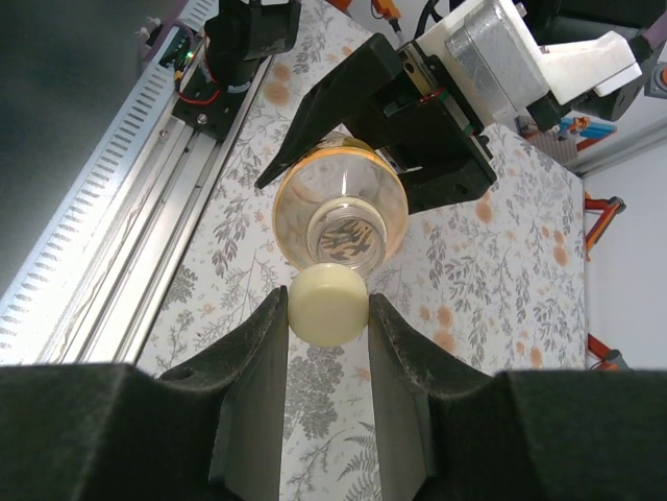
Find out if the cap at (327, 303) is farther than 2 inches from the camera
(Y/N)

Y

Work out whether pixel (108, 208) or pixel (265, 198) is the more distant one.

pixel (265, 198)

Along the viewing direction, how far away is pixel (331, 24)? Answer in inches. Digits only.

26.9

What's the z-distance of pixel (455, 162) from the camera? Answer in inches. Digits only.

9.4

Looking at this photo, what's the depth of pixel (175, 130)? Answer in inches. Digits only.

19.7

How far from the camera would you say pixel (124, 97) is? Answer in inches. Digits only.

19.0

